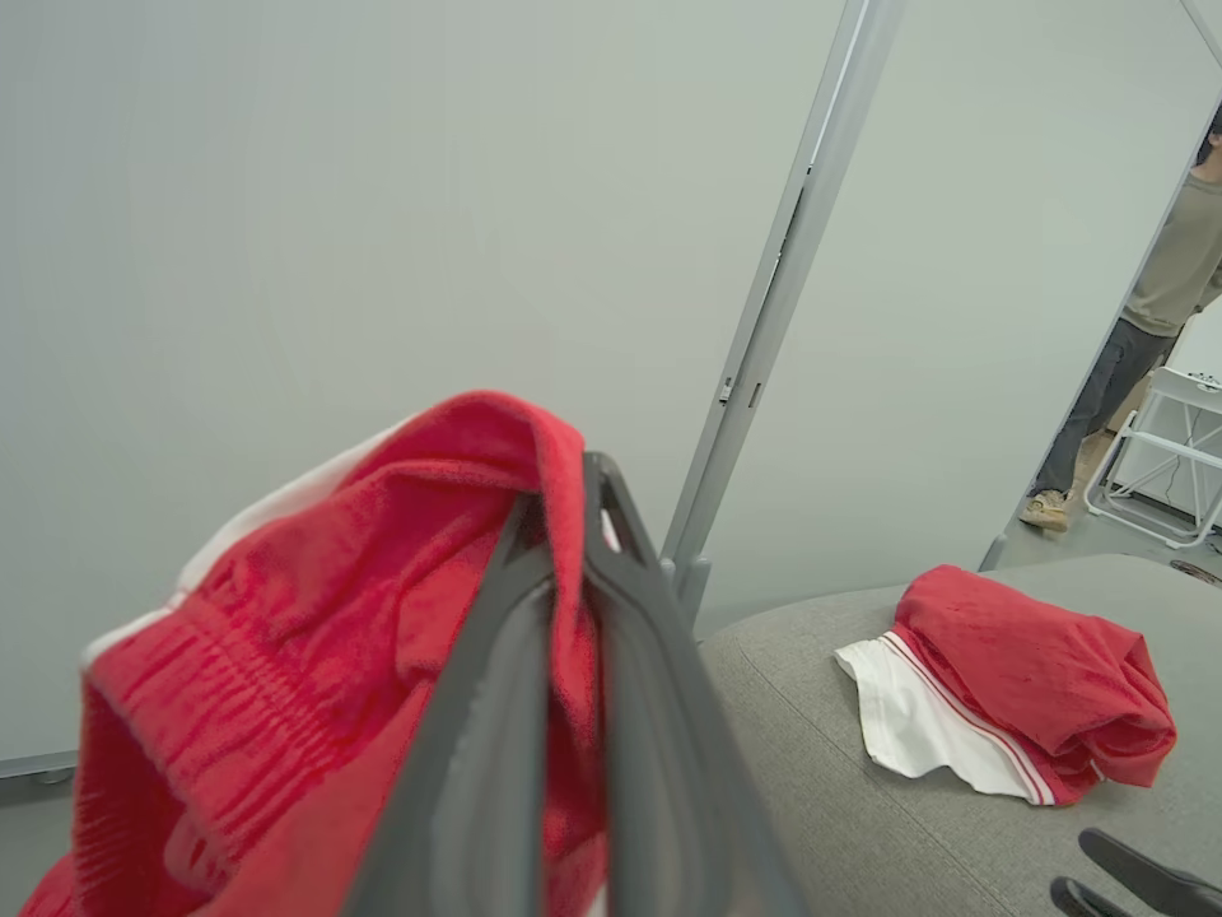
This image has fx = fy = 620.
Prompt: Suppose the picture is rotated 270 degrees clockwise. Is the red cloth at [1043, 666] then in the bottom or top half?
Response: top

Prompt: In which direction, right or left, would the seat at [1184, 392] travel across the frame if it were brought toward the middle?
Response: left

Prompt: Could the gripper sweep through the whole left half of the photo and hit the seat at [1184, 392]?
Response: no

